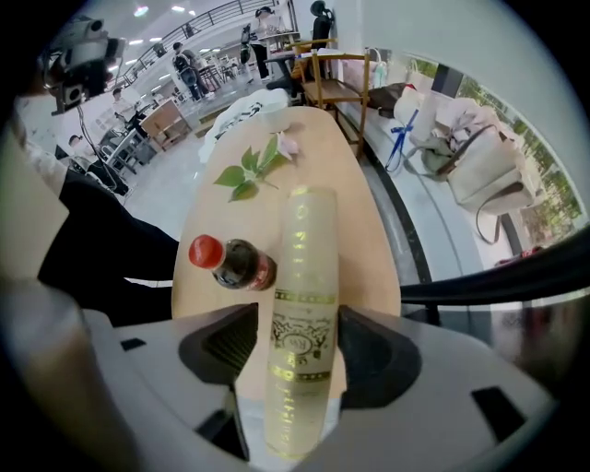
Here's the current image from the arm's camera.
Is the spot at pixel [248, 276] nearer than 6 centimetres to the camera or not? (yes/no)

No

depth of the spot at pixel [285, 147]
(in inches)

~13.3 inches

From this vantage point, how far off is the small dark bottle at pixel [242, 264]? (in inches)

~5.4 inches

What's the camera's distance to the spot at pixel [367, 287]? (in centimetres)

~21.7 centimetres

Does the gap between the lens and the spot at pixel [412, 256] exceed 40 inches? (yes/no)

No

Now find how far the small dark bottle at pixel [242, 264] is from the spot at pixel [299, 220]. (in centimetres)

~8.0 centimetres

